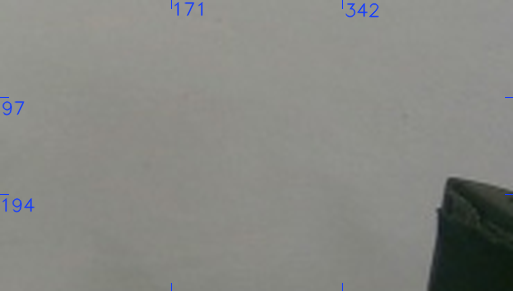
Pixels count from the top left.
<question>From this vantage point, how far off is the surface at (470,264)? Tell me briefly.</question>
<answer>The depth is 3.4 inches.</answer>
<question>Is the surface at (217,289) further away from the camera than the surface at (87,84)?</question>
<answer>no</answer>
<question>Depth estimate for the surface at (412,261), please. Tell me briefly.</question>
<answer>About 5.9 inches.</answer>
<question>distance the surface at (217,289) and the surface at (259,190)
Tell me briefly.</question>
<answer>1.1 inches or so.</answer>
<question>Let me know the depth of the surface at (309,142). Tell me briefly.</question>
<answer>I'd estimate 6.5 inches.</answer>
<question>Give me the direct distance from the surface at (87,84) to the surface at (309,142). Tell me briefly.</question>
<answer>Roughly 2.4 inches in a straight line.</answer>
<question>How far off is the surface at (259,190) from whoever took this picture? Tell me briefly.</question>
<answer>The camera is 5.9 inches from the surface at (259,190).</answer>
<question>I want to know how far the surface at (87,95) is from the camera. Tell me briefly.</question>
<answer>Estimated at 6.1 inches.</answer>
